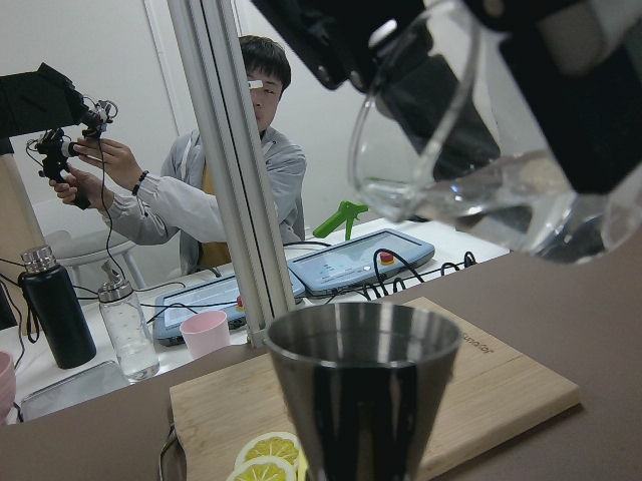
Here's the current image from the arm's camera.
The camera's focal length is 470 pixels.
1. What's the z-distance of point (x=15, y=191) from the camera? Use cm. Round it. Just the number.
99
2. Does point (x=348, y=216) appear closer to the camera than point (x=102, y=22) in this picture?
Yes
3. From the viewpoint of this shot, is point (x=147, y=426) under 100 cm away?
Yes
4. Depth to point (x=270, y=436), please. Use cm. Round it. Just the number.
40
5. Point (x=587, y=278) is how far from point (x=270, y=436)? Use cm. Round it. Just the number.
46
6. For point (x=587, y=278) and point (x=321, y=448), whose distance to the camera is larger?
point (x=587, y=278)
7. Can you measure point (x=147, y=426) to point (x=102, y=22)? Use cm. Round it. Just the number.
217
